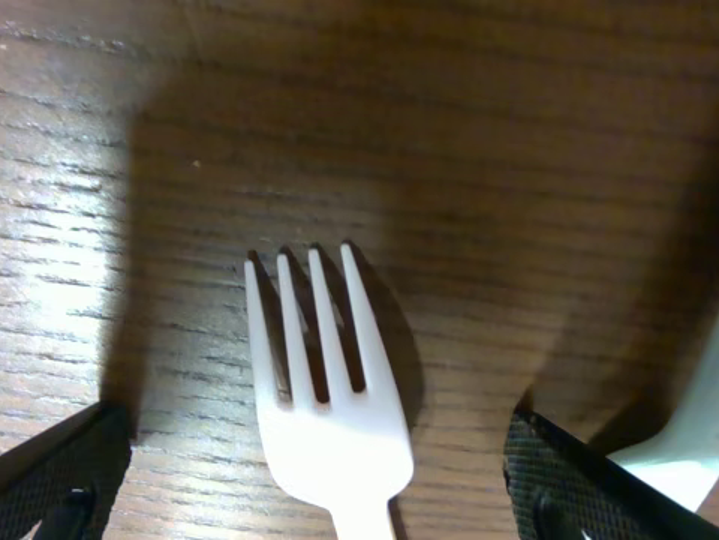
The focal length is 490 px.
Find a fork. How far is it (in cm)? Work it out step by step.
Position in the image: (336, 443)
Endpoints: (257, 412), (395, 384)
Size in the image = √((395 - 257)² + (412 - 384)²) = 141 px
Physical size ≈ 2.4 cm
Distance = focal length · physical size / size in the image = 490 · 2.4 / 141 = 8.3 cm
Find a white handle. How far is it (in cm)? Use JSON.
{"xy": [679, 462], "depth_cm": 8.4}
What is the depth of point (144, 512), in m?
0.11
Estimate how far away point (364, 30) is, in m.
0.06
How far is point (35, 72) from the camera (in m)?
0.07
